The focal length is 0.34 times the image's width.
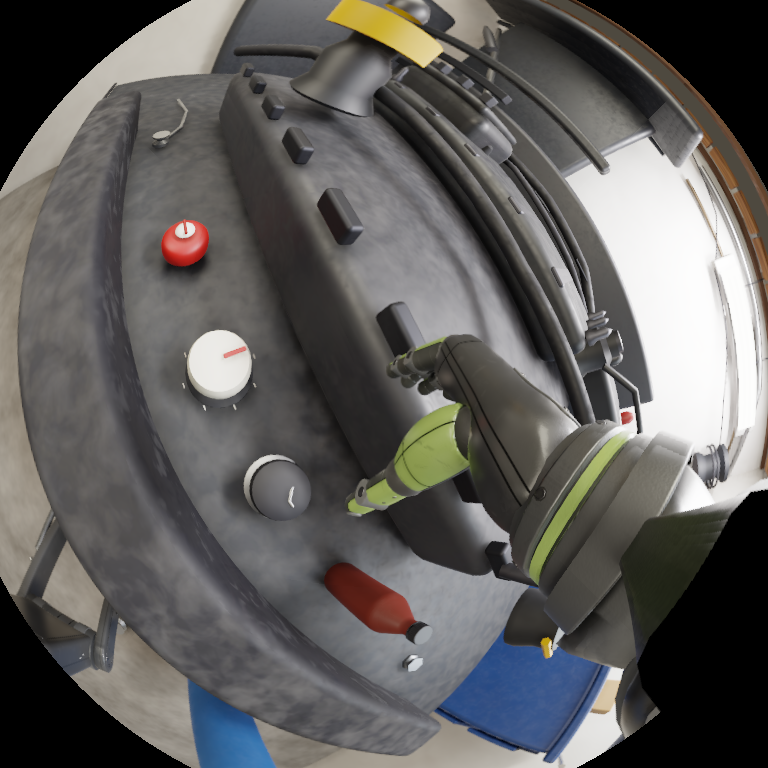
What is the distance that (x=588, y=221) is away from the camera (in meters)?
0.805

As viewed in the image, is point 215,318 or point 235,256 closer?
point 215,318

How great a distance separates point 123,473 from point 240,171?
2.154 feet

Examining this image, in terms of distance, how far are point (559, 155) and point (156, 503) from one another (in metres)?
2.427

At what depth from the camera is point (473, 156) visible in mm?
495

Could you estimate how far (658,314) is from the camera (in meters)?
1.228

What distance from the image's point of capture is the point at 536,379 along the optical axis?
60.6 cm

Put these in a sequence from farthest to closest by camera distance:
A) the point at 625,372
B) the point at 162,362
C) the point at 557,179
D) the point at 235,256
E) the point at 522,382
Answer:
the point at 625,372, the point at 557,179, the point at 235,256, the point at 162,362, the point at 522,382

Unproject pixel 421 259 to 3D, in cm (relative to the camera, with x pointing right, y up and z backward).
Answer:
(6.7, 22.1, -42.1)

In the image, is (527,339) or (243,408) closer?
(243,408)

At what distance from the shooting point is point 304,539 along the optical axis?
396 millimetres

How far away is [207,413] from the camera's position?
35.8 centimetres

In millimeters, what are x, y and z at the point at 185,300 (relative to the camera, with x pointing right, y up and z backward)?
(-368, 155, -363)

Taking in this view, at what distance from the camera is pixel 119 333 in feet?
0.718

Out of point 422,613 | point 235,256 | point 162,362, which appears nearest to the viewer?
point 162,362

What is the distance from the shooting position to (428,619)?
484 millimetres

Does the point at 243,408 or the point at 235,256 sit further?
the point at 235,256

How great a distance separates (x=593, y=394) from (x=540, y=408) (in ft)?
3.034

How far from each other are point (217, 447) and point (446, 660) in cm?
92.0

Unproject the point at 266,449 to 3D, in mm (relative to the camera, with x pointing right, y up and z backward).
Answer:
(-202, -113, -405)

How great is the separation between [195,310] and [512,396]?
50.6 cm

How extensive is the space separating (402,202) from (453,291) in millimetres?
225

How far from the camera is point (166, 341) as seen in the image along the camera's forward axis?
0.333 meters
